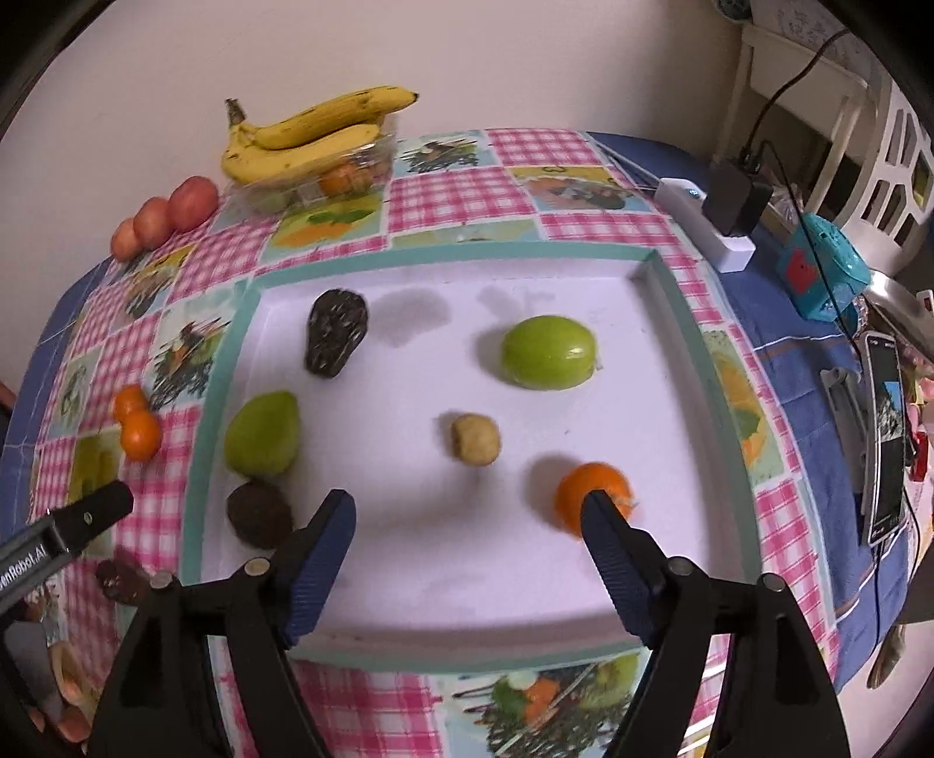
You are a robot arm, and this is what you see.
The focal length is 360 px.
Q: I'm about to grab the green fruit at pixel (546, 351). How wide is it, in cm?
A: 4.9 cm
